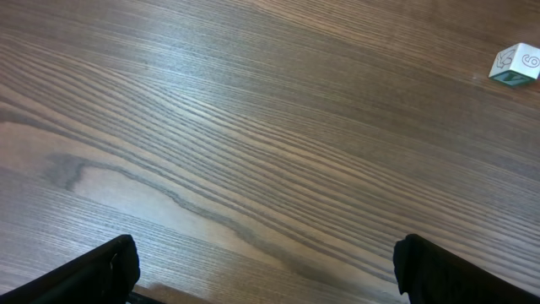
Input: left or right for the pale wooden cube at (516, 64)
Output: My answer: right.
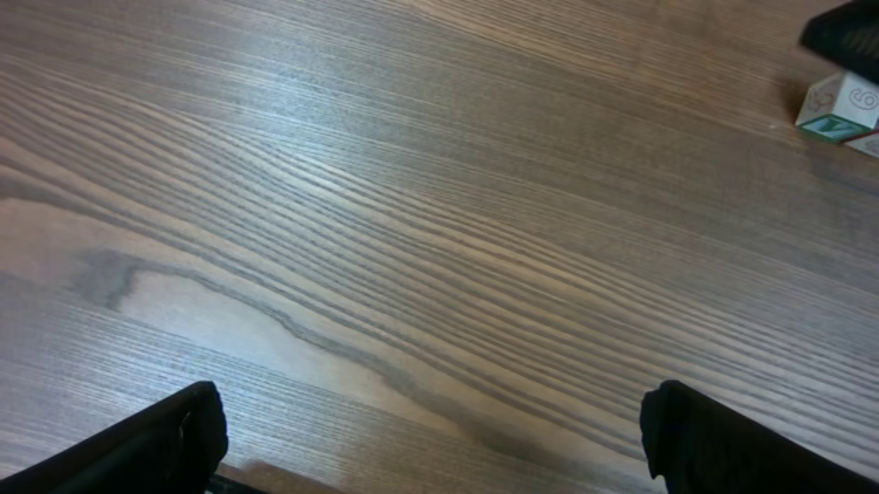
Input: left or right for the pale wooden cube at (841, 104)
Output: My answer: right.
